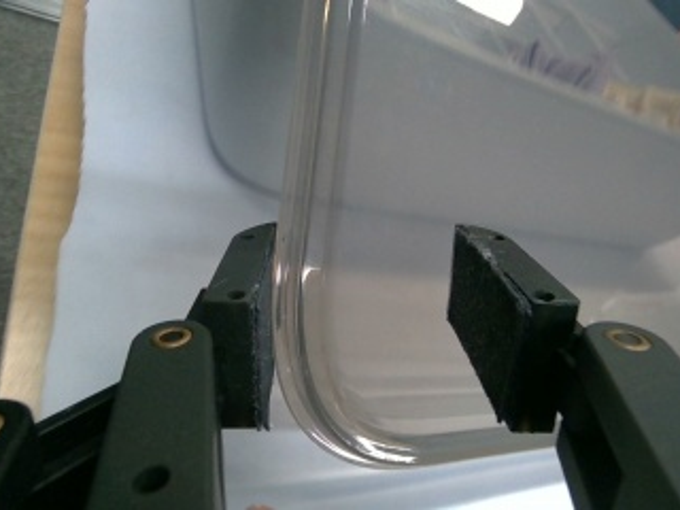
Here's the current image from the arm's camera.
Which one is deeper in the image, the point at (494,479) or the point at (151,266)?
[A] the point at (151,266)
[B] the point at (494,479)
B
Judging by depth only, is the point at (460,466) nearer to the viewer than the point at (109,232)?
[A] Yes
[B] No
B
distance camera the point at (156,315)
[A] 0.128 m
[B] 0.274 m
A
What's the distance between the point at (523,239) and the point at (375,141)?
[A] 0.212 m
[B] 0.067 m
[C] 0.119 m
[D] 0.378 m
C
